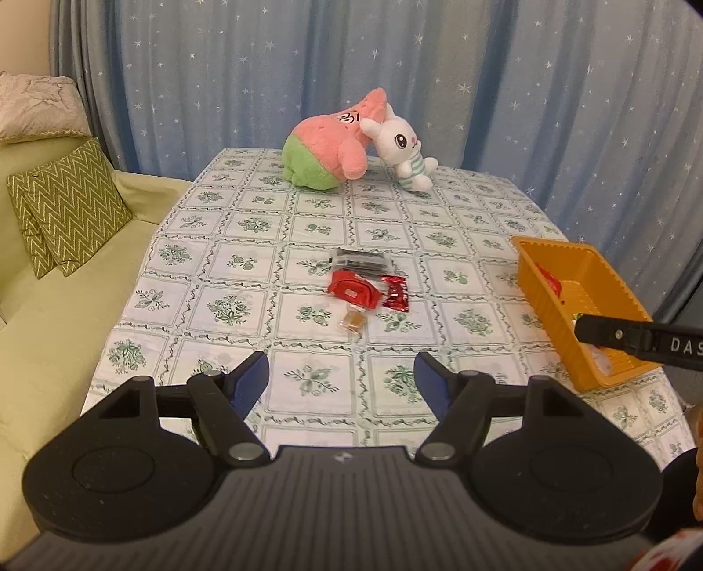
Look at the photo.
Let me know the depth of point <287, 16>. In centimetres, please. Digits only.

69.4

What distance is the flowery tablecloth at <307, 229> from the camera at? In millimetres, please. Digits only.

502

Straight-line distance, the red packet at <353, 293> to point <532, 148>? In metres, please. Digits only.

0.775

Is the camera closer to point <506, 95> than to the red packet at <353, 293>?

no

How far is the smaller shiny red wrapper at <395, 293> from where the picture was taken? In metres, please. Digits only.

0.401

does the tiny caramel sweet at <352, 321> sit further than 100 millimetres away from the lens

yes

